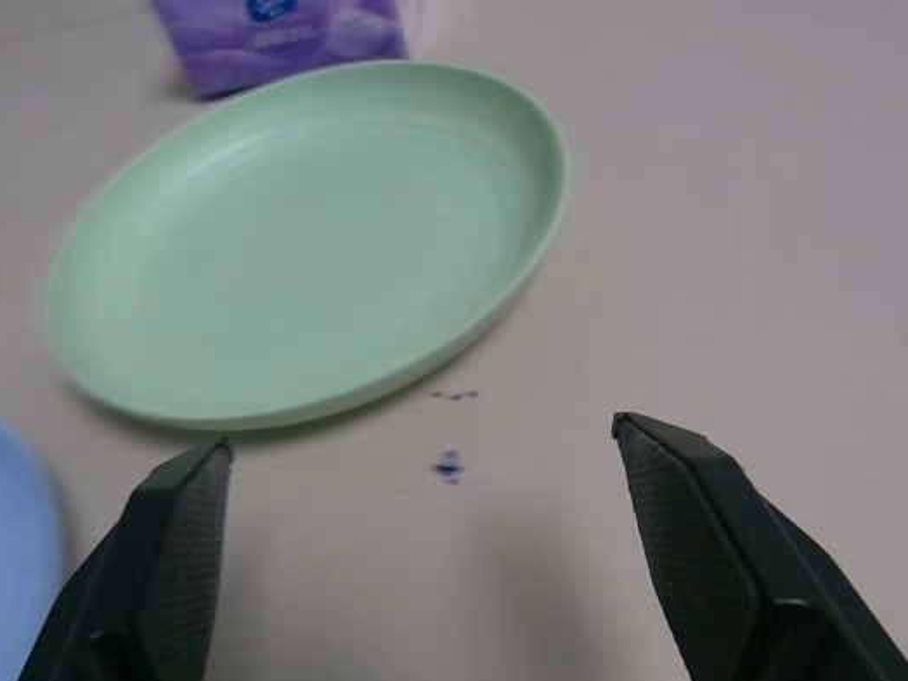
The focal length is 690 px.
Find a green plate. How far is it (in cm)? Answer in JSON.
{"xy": [314, 243], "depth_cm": 25.9}
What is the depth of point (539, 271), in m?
0.23
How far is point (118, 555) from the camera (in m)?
0.09
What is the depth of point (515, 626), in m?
0.16
